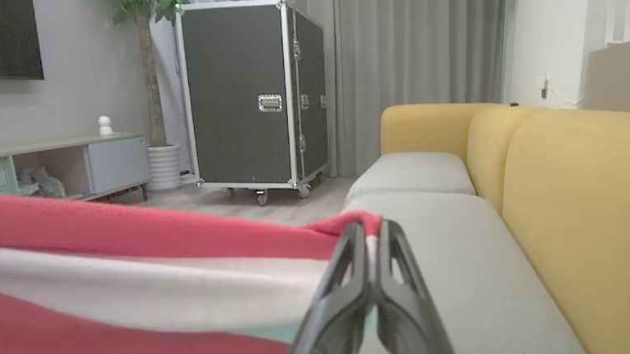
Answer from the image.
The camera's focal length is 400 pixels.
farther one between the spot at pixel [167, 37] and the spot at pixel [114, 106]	The spot at pixel [167, 37].
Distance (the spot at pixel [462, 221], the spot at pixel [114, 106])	2.92 m.
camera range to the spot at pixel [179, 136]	3.93 m.
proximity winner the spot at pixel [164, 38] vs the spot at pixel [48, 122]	The spot at pixel [48, 122].
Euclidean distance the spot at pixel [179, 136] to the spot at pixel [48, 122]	1.25 m.
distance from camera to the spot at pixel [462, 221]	1.15 m.
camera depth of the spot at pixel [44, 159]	2.67 m.
